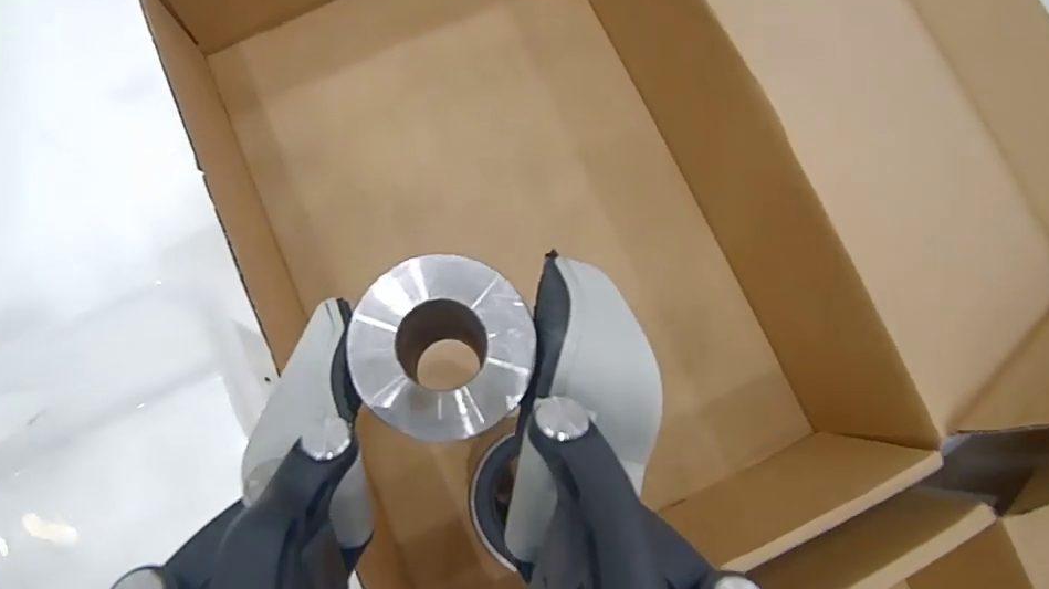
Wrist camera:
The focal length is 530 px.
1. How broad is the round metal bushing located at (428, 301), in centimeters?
3.8
